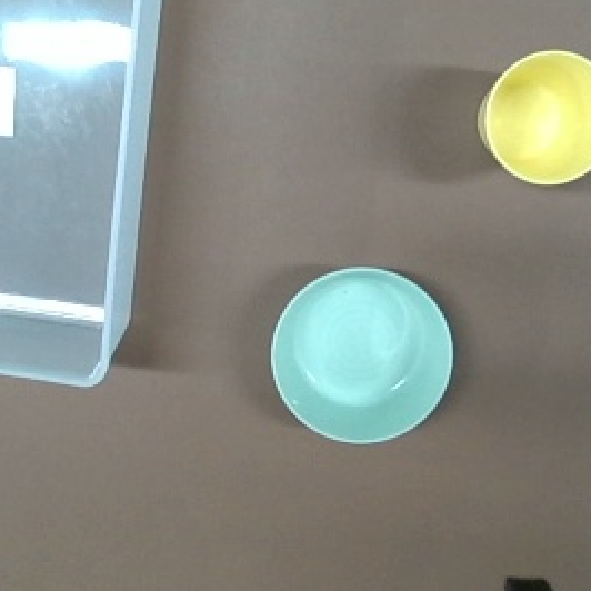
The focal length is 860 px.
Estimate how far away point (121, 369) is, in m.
0.616
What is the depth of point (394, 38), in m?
0.571
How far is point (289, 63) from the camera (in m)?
0.576
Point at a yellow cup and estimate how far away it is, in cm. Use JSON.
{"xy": [547, 121], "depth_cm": 56.6}
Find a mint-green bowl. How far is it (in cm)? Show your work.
Position in the image: (363, 354)
Endpoints: (269, 355), (454, 355)
Apparent size = 454 - 269 = 185 px
Physical size ~ 12.6 cm
Distance = focal length * physical size / apparent size = 860 * 12.6 / 185 = 58.6 cm
